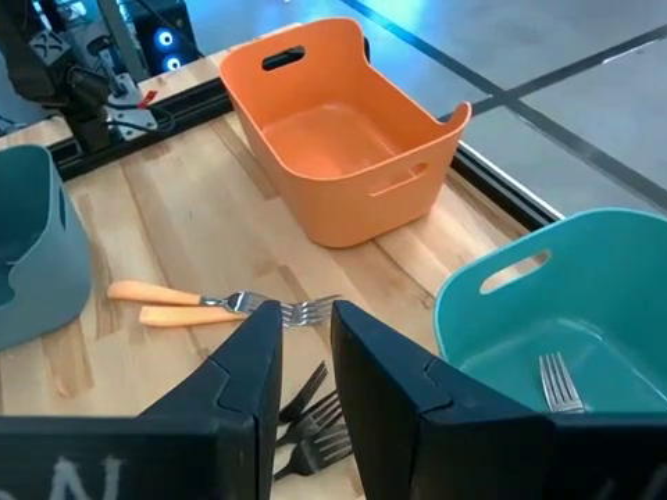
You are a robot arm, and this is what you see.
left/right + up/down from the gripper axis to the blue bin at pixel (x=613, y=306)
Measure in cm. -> Right by 25.5cm / down by 11.1cm
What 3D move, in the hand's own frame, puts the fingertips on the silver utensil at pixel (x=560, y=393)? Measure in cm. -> Right by 21.1cm / down by 17.1cm / forward by 18.8cm
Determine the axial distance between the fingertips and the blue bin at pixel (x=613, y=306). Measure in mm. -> 216mm
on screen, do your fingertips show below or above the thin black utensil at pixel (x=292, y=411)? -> Above
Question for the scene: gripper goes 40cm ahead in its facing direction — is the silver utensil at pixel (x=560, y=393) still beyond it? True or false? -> False
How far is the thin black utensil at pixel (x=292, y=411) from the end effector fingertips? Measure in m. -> 0.292m
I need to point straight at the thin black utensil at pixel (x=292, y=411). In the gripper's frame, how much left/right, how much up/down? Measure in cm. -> Right by 0.6cm / down by 20.4cm
